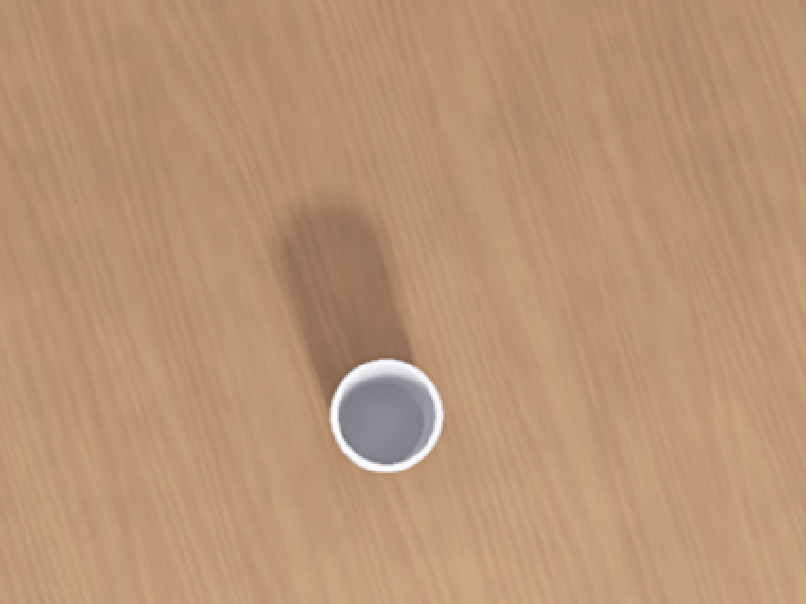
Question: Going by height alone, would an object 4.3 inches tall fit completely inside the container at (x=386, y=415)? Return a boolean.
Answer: false

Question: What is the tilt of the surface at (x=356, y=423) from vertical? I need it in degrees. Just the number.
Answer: 90

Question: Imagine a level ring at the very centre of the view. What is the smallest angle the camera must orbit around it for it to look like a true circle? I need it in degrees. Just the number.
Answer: 7

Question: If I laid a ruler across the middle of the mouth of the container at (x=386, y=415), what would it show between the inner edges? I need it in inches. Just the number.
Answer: 1.7

